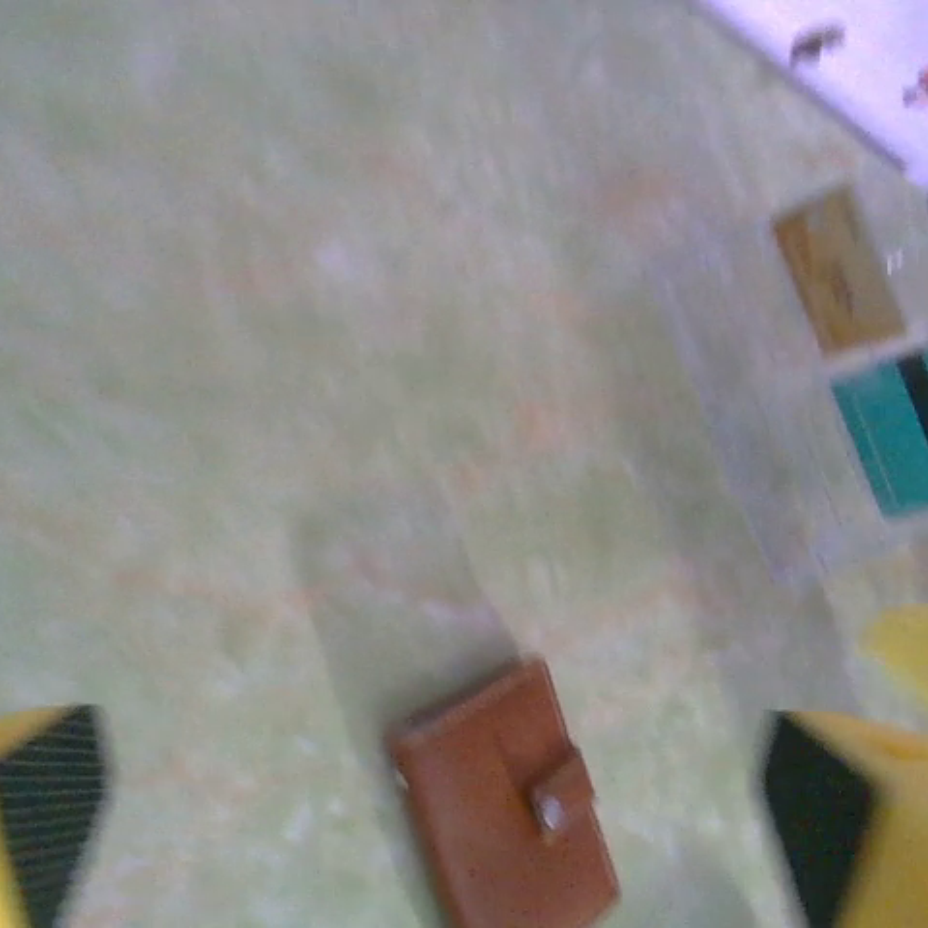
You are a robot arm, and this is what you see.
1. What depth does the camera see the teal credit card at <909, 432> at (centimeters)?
41.5
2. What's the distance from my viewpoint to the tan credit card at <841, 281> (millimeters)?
417
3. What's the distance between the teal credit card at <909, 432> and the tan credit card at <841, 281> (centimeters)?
9.1
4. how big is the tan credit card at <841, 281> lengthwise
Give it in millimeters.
87
